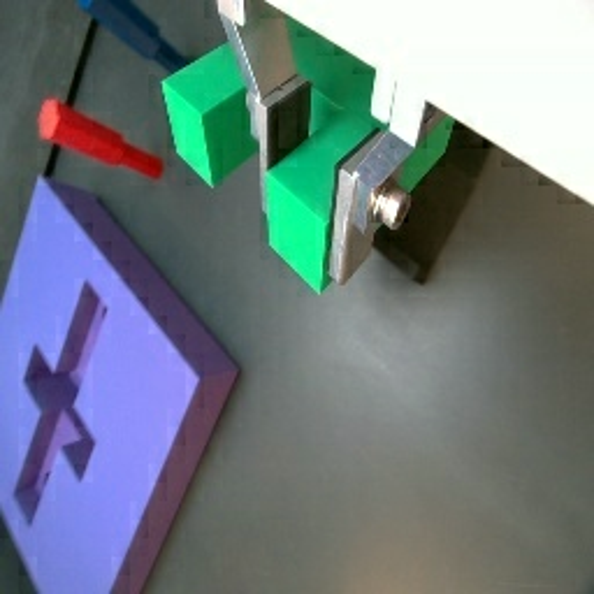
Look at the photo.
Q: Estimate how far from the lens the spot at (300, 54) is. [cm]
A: approximately 19.0 centimetres
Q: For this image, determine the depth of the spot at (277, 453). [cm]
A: approximately 28.2 centimetres
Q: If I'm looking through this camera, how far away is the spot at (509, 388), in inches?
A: approximately 8.5 inches
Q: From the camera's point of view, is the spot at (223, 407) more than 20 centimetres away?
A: yes
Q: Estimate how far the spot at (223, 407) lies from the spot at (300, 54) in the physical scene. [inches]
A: approximately 8.2 inches
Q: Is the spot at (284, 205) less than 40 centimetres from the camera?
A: yes
